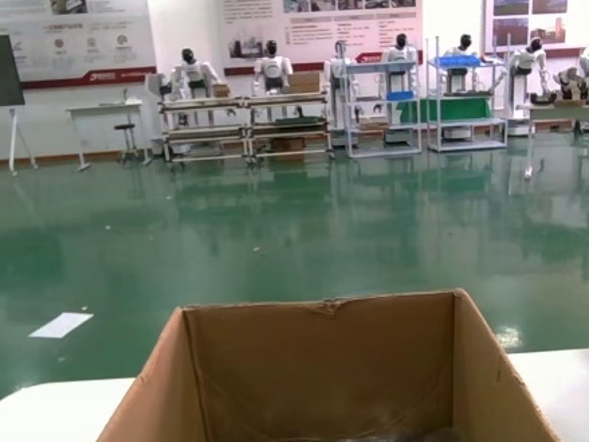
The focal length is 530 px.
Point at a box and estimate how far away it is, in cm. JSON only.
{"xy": [250, 374], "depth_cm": 46.4}
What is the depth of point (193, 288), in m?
3.017
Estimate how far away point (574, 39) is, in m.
6.416
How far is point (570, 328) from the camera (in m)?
2.286
